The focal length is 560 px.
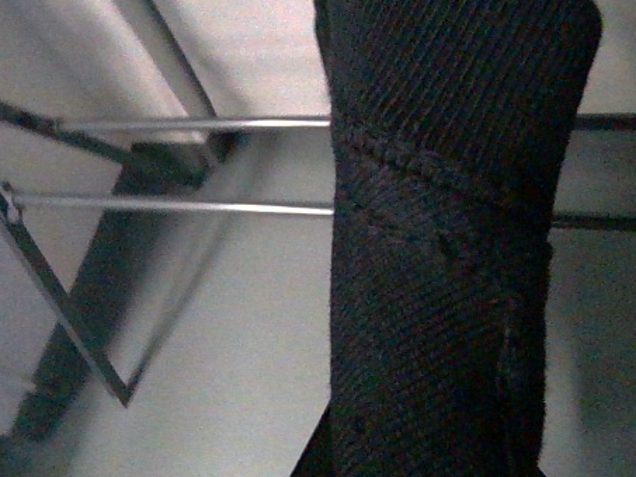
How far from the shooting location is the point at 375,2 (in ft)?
0.224

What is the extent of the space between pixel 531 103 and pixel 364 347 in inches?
1.38

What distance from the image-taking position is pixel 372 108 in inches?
2.67

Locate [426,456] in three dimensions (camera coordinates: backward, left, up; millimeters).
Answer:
(-62, -12, -24)

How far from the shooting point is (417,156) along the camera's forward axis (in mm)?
65

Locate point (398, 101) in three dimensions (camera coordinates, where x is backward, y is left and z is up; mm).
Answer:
(-66, -10, 16)

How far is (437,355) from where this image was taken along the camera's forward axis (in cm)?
6.3

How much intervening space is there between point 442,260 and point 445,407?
0.055 feet

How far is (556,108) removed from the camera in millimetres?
66

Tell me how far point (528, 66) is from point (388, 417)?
0.144 ft

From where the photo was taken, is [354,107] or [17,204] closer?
[354,107]

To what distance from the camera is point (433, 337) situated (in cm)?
6.4

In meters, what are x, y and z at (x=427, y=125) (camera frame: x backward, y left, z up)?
(-0.065, -0.013, 0.013)

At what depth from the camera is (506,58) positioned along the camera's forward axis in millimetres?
65

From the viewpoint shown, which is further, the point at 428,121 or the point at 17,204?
the point at 17,204

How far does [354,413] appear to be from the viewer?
0.216 feet

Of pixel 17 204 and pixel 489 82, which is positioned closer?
pixel 489 82

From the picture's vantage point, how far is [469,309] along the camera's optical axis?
0.064m
